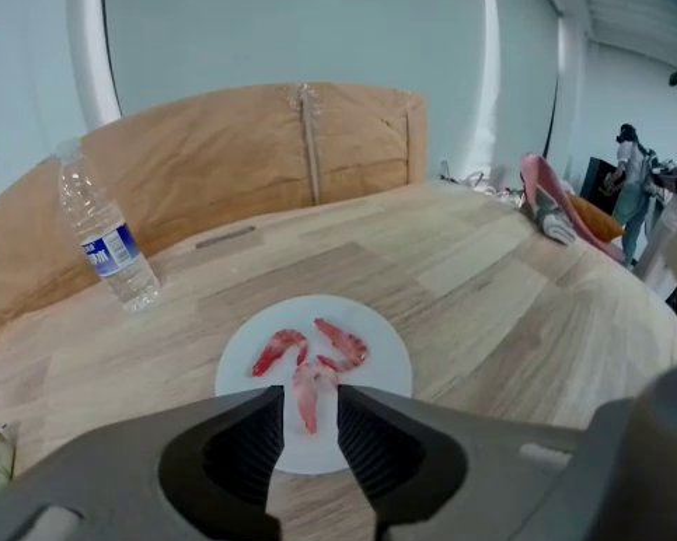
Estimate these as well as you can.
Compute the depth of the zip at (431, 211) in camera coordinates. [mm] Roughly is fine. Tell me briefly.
I don't see a zip.

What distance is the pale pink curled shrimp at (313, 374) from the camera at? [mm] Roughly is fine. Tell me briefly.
Somewhere near 148mm.

